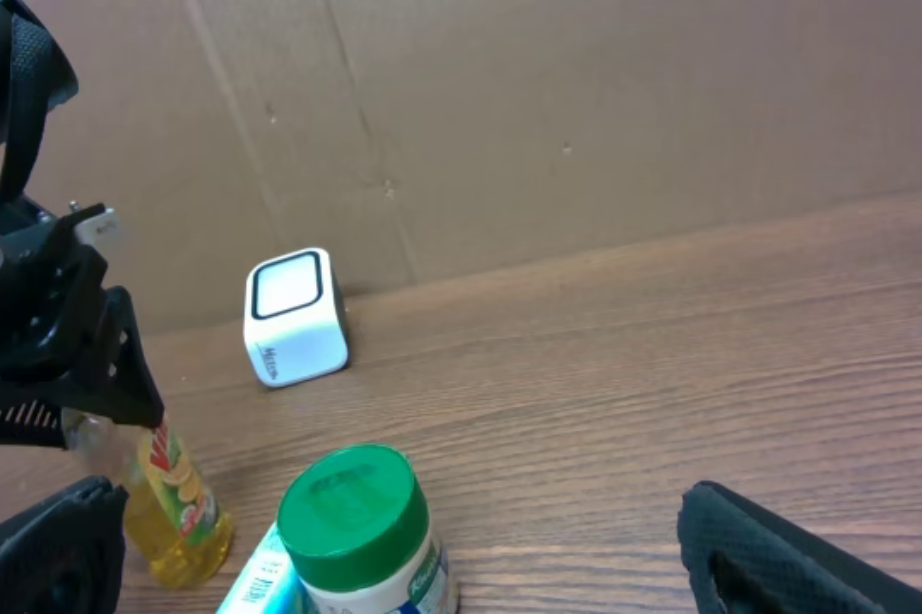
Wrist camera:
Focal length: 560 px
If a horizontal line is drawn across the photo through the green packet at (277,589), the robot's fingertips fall above it.
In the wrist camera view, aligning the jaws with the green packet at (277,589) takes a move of 2.6 inches left and 6.3 inches down.
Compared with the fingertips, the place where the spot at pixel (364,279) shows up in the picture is higher.
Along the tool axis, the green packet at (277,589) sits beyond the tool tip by 4.3 inches.
